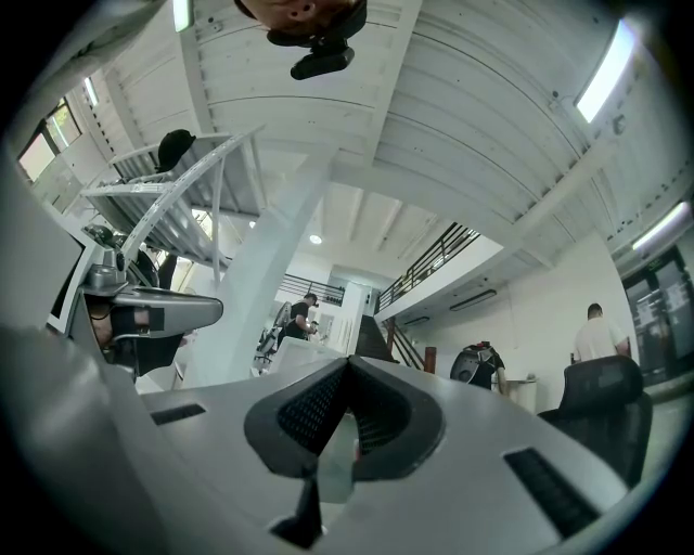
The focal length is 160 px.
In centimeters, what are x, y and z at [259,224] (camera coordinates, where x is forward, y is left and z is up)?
(82.3, 49.9, 28.8)

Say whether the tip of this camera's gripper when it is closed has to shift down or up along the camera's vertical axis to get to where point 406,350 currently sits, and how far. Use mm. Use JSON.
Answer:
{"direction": "down", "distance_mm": 1537}

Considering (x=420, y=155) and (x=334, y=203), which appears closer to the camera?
(x=420, y=155)

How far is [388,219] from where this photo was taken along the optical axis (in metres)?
4.972

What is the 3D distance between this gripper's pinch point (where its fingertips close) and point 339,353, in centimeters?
104.9

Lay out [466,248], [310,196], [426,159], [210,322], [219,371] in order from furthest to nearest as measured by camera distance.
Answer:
[466,248] → [426,159] → [310,196] → [219,371] → [210,322]

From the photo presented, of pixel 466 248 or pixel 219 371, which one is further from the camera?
pixel 466 248

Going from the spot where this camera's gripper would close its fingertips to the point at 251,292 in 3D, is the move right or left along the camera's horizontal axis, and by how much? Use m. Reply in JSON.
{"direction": "left", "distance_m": 0.436}

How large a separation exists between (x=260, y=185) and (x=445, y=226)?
519.7 centimetres

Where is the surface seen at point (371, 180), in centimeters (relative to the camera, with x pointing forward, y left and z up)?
(137.5, -20.1, 88.5)

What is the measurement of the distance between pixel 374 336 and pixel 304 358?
3.599 meters

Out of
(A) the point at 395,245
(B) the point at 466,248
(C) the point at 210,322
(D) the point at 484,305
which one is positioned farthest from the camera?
(A) the point at 395,245

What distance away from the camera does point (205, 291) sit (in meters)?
3.514

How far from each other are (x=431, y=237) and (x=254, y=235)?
5528mm

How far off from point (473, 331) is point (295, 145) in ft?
13.414

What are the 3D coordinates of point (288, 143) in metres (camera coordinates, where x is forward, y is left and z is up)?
(1.315, 0.603, 1.328)

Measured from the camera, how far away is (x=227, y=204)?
90.2 centimetres

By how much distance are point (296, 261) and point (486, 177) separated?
558.2cm

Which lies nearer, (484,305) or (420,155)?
(420,155)

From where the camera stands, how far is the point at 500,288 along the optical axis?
240.8cm

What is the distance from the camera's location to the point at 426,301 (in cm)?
325.4

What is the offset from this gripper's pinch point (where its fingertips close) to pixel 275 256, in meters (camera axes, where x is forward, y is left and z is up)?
(0.682, 0.366, 0.156)

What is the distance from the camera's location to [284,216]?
34.59 inches

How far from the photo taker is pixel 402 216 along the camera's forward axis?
15.660 feet

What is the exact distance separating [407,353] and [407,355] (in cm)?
24.4

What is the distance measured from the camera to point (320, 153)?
4.073 ft

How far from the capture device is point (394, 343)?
3.878m
